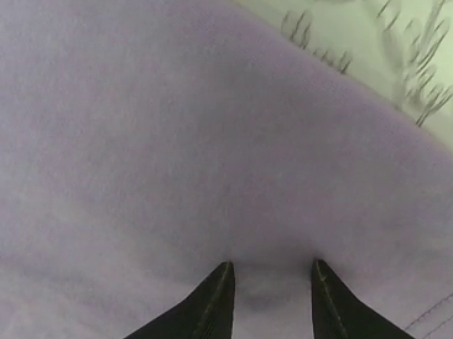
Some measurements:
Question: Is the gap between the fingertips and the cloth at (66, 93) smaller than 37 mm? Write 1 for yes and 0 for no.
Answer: 0

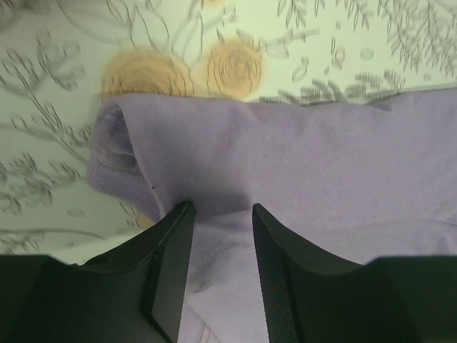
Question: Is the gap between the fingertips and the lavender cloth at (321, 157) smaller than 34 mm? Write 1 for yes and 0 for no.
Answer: 0

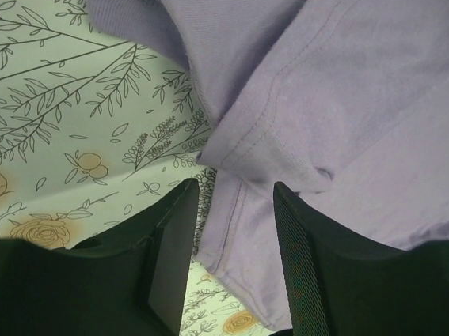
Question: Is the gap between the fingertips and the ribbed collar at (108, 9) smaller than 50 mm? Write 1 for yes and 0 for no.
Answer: 0

